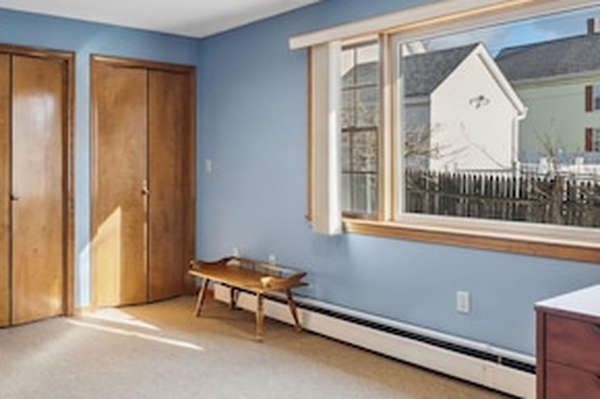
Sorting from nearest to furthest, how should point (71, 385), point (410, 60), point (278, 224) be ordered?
point (71, 385), point (410, 60), point (278, 224)

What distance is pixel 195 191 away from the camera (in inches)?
217

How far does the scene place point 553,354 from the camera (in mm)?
2324

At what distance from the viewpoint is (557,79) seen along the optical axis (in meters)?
3.42

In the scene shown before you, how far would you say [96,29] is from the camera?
4675 millimetres

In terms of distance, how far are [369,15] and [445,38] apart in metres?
0.49

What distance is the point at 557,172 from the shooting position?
3.45 metres

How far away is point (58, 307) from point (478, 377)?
118 inches

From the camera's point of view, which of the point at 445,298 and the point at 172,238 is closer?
the point at 445,298

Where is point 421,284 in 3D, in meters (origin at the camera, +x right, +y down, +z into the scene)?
(0.68, 0.50, 3.88)

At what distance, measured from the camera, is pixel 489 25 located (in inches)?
145

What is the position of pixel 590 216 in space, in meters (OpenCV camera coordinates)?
(1.38, 0.07, 3.35)

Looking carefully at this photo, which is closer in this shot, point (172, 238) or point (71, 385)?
point (71, 385)

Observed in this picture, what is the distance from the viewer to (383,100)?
4.09 meters

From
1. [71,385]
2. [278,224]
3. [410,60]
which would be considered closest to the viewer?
[71,385]

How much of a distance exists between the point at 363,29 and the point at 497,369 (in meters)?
2.09

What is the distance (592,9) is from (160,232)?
351cm

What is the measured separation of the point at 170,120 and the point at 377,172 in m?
2.01

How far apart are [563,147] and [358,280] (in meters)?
1.47

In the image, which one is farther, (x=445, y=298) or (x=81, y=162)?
(x=81, y=162)

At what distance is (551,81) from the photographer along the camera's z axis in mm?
3451

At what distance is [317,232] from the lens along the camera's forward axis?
4377 millimetres

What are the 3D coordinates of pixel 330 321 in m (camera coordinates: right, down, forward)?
(0.17, 0.82, 4.34)
